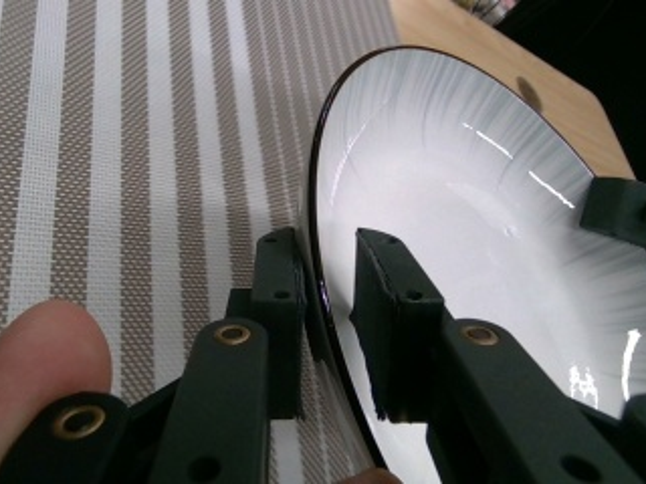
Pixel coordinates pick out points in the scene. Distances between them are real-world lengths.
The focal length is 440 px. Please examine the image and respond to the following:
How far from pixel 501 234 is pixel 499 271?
0.053ft

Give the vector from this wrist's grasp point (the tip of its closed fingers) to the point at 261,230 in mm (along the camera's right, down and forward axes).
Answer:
(-29, -13, 86)

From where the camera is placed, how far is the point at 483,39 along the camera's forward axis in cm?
48.5

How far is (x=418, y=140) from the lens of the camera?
0.561 feet

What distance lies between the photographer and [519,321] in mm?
185

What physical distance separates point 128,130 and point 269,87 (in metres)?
0.090

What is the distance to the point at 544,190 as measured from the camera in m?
0.194

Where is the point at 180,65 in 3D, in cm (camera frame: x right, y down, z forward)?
(-6.8, -8.4, 20.4)

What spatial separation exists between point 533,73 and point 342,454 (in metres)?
0.527

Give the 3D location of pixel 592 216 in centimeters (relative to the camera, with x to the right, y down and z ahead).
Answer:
(11.2, -1.1, 19.1)

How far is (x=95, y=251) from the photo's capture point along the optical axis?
14.9cm

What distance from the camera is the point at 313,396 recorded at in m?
0.186

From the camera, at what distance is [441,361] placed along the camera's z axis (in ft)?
0.240

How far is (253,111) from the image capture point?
224 millimetres

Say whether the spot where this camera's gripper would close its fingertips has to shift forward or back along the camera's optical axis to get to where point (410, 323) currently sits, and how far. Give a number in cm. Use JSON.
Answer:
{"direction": "back", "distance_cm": 3.9}

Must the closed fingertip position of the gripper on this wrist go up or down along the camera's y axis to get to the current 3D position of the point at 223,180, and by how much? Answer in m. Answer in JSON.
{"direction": "up", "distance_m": 0.035}

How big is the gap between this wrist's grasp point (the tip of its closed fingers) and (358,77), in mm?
55

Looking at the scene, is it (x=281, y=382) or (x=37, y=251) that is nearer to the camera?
(x=281, y=382)

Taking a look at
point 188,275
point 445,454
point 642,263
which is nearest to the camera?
point 445,454

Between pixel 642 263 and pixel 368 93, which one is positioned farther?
pixel 642 263

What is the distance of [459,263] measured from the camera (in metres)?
0.174

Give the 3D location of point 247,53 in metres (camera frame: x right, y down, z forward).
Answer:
(-0.042, -0.103, 0.237)

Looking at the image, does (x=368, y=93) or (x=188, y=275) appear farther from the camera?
(x=188, y=275)

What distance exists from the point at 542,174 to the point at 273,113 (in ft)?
0.431

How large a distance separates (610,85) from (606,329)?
1.433m

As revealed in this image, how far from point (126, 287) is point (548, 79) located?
59.5 cm

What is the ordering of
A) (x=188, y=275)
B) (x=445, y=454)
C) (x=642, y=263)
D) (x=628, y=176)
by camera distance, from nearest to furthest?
1. (x=445, y=454)
2. (x=188, y=275)
3. (x=642, y=263)
4. (x=628, y=176)
